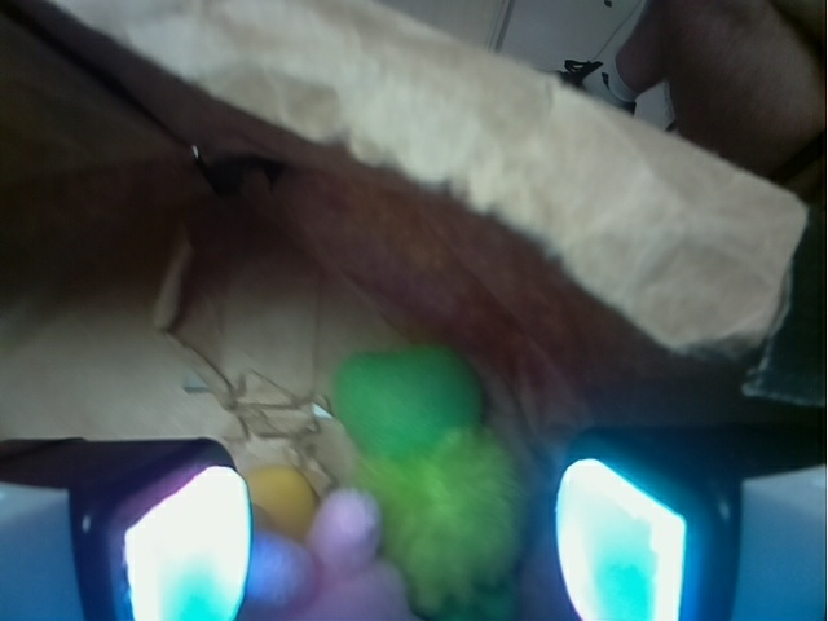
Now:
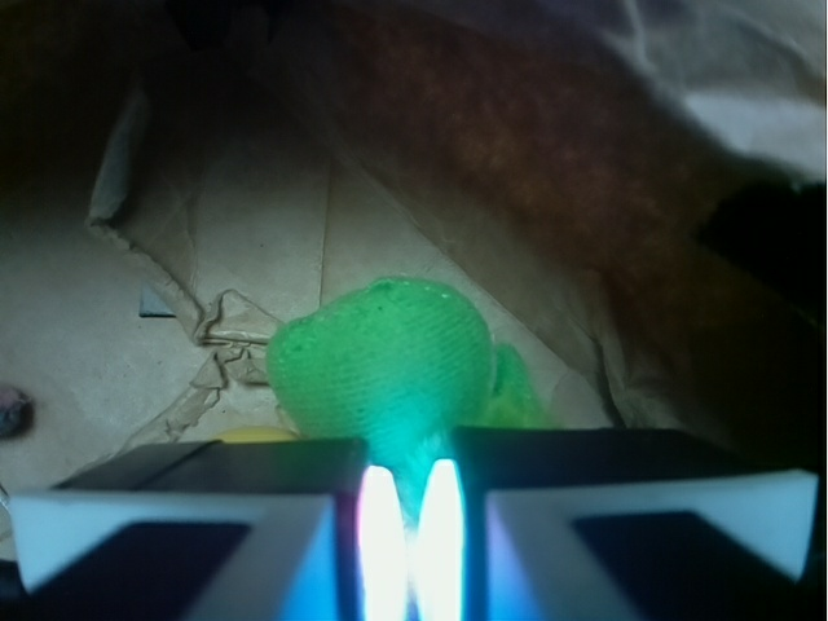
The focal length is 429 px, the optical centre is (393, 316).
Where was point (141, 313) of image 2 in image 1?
[186, 389]
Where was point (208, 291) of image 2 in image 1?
[234, 371]
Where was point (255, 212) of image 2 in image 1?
[265, 312]
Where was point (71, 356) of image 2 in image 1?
[136, 422]
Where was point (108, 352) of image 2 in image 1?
[162, 418]
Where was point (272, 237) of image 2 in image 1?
[278, 329]
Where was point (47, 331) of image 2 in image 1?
[118, 405]
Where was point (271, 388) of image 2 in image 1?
[279, 439]
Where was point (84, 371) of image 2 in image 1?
[146, 432]
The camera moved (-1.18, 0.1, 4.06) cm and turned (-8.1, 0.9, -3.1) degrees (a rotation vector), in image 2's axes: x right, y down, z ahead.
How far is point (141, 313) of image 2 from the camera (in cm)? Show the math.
In image 1: (186, 389)
Lens distortion: small
With the camera's turn undone = (186, 389) rotated by (8.1, -0.9, 3.1) degrees = (178, 317)
Disparity in x = 178 - 141 = 37 px
Pixels from centre = 178 - 393 = -215 px
Depth = (focal length * move right - pixels from centre * move ahead) / disparity = (429 * (-1.18) - (-215) * 4.06) / 37 = (-506.22 - (-872.9)) / 37 = 366.68 / 37 = 9.9 cm
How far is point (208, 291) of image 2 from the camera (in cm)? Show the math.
In image 1: (234, 371)
Lens distortion: small
With the camera's turn undone = (234, 371) rotated by (8.1, -0.9, 3.1) degrees = (226, 301)
Disparity in x = 226 - 208 = 18 px
Pixels from centre = 226 - 393 = -167 px
Depth = (focal length * move right - pixels from centre * move ahead) / disparity = (429 * (-1.18) - (-167) * 4.06) / 18 = (-506.22 - (-678.02)) / 18 = 171.8 / 18 = 9.5 cm
